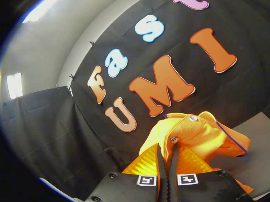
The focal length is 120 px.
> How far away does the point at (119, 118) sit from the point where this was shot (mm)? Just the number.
985
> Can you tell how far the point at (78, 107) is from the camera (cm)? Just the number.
128.5
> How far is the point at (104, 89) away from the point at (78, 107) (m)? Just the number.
0.558
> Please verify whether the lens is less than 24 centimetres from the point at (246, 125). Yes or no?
No
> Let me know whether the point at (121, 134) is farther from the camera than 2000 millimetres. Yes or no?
No
